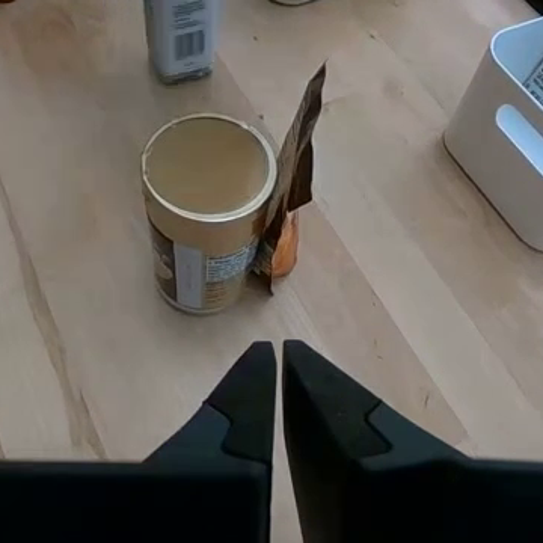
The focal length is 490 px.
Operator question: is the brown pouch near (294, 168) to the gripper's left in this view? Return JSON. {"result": false}
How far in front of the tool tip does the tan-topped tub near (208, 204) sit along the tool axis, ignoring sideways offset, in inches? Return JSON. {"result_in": 4.2}
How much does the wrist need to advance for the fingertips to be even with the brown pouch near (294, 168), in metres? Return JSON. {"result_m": 0.119}
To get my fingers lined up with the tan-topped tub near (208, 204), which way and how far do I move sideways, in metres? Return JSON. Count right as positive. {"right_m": -0.019}
